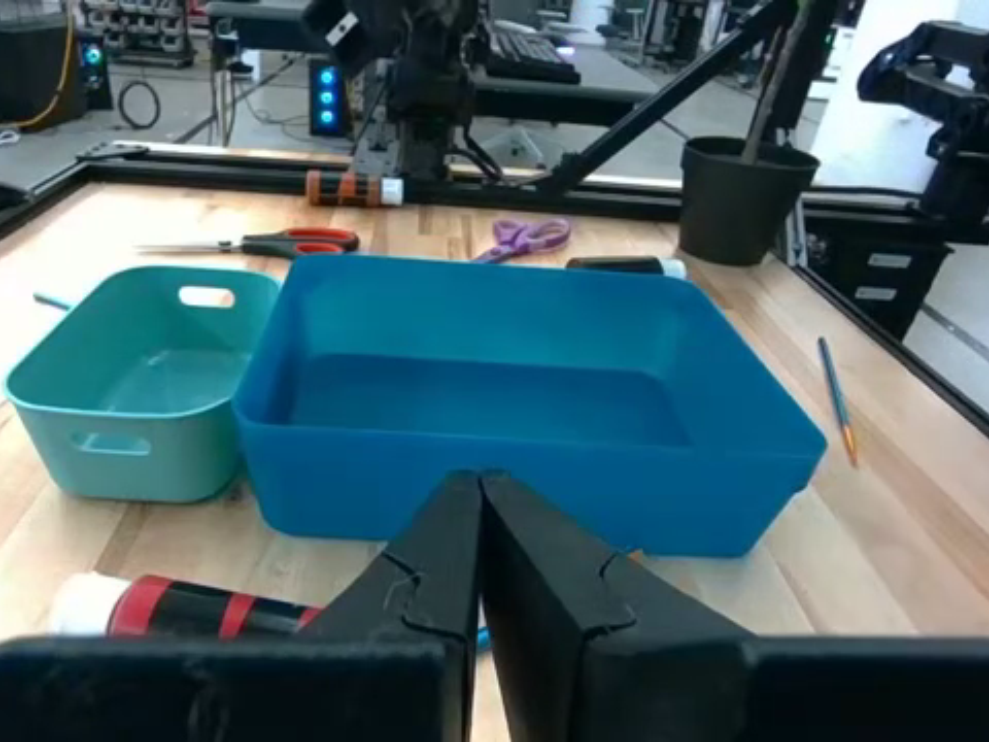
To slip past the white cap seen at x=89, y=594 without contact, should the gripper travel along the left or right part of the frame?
right
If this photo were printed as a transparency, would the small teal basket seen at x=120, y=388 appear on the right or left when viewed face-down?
right
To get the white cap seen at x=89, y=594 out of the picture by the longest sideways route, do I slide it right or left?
right
